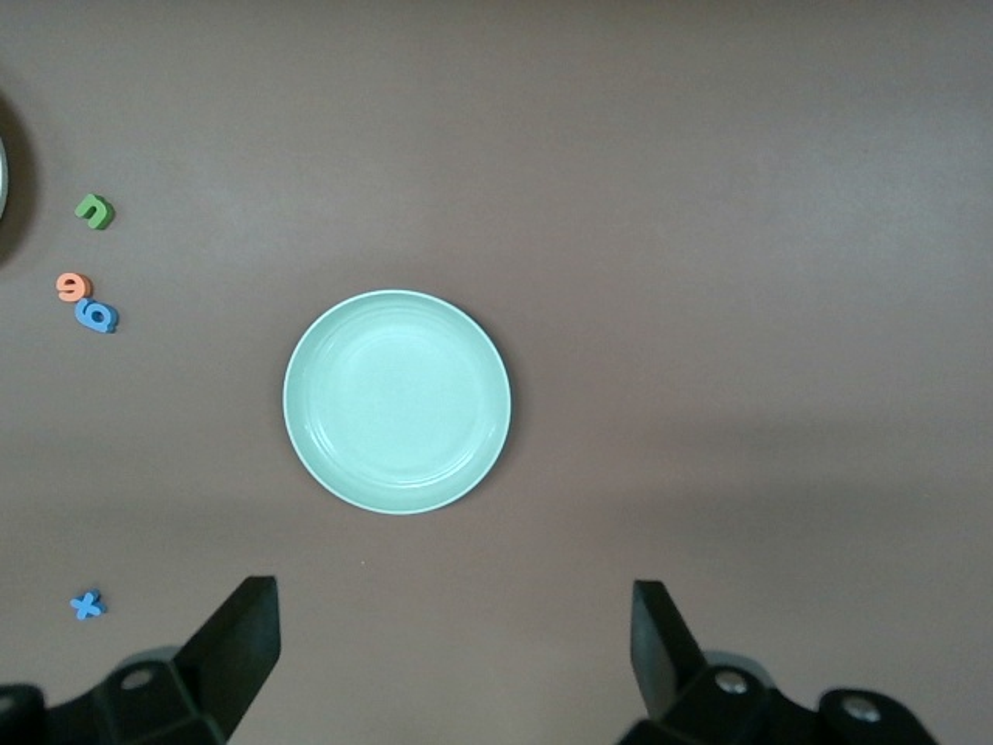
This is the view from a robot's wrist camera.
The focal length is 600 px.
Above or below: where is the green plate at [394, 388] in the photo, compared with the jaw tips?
Above.
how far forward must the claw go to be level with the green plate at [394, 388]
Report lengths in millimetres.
Around 379 millimetres.
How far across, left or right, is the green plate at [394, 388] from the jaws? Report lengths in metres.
0.080 metres to the left.
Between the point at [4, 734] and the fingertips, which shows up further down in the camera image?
The point at [4, 734].
